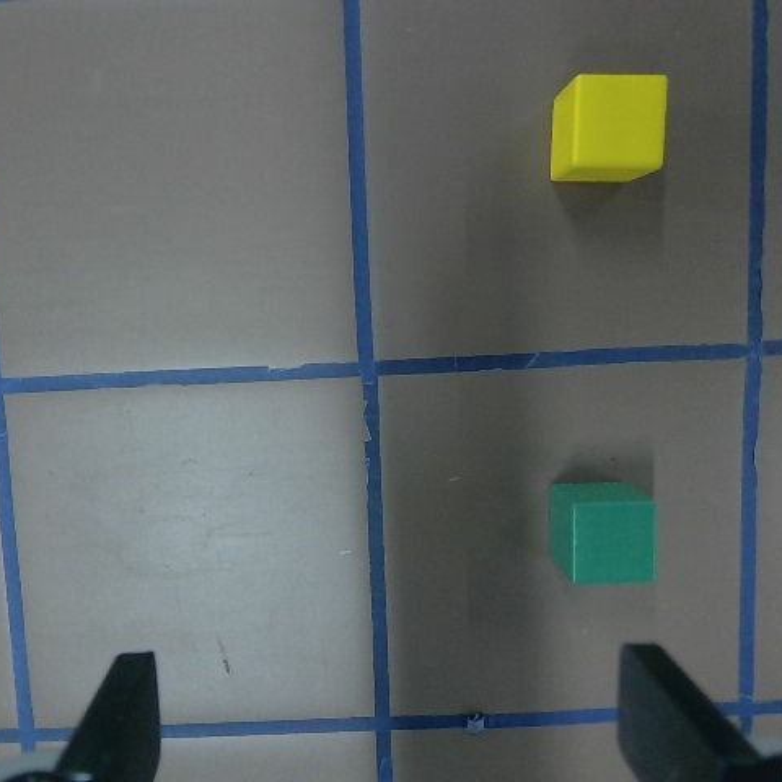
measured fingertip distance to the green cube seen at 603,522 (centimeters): 32.0
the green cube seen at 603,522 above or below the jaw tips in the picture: above
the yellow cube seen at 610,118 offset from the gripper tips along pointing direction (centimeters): 27.1
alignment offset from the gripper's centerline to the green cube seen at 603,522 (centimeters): right: 15.2, then down: 4.8
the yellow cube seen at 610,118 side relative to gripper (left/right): right
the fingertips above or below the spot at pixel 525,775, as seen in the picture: above
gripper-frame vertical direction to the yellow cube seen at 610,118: up
